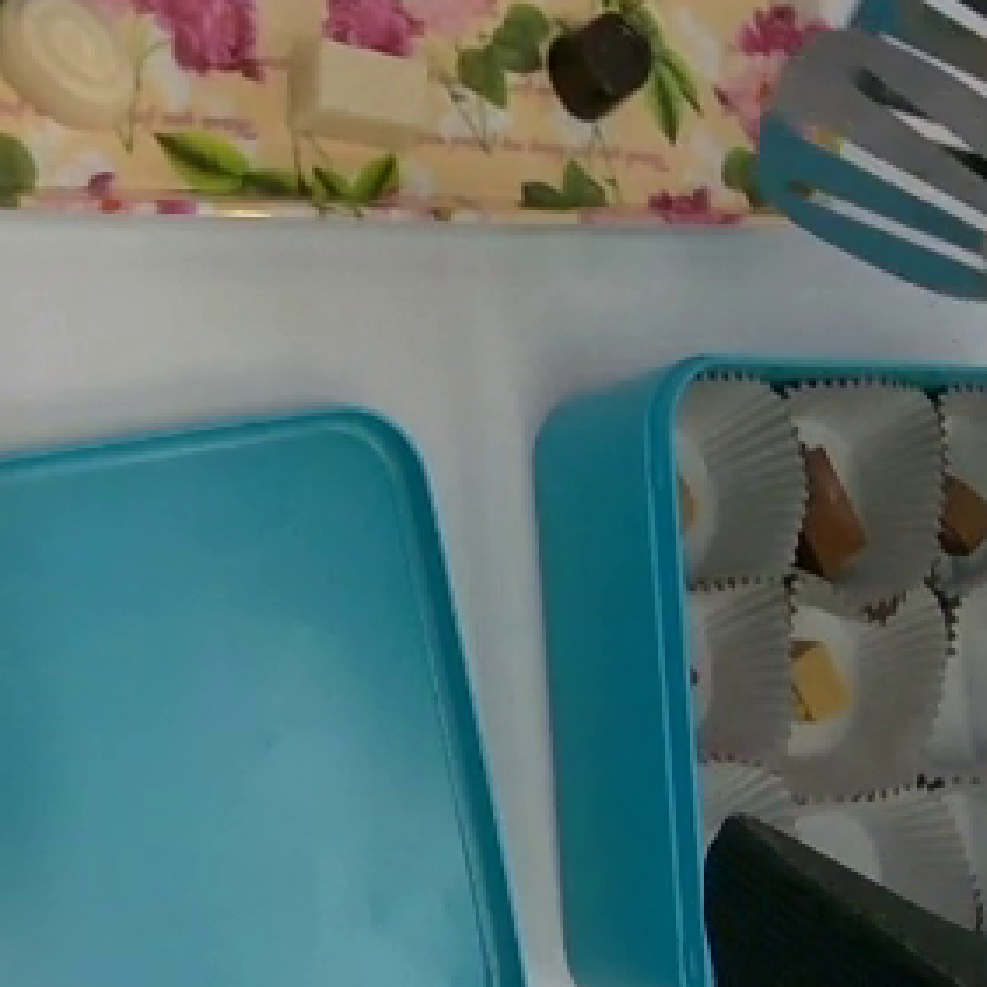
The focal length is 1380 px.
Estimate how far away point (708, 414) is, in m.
0.399
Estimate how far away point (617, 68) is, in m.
0.395
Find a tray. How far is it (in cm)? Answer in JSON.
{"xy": [127, 694], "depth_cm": 34.9}
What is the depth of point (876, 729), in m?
0.419
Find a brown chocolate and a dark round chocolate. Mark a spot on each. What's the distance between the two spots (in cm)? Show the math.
Brown chocolate: pixel (838, 537), depth ≈ 42.5 cm
Dark round chocolate: pixel (603, 61), depth ≈ 39.2 cm
Difference in the image plane ≈ 15.5 cm
Depth difference = 42.5 - 39.2 = 3.3 cm
Distance = √(difference in the image plane² + depth difference²) = √(15.5² + 3.3²) = 15.8 cm
